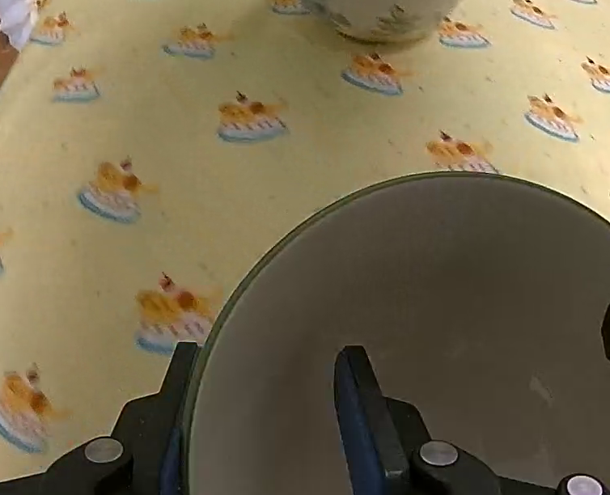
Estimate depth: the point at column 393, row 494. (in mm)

About 72mm.

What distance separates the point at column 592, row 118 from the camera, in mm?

Looks like 280mm.

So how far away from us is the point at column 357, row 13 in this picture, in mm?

Estimated at 244mm.

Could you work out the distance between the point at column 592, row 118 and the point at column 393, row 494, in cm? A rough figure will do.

About 30cm.

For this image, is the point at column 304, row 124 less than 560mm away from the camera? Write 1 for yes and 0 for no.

1

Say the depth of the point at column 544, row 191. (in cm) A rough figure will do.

Looks like 11cm.

